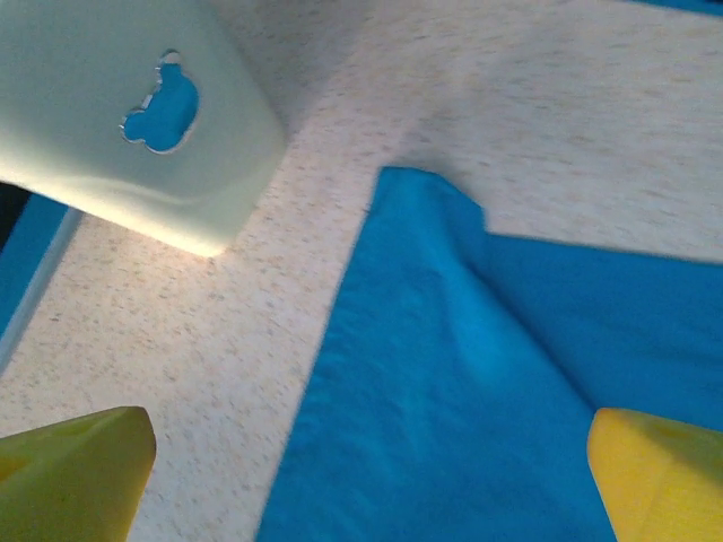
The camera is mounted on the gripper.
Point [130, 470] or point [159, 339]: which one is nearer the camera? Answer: Point [130, 470]
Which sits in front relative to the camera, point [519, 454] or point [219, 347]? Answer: Point [519, 454]
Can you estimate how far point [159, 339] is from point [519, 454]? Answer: 0.251 m
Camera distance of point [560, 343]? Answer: 0.264 m
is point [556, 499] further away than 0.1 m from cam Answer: Yes
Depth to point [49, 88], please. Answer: 0.157 m
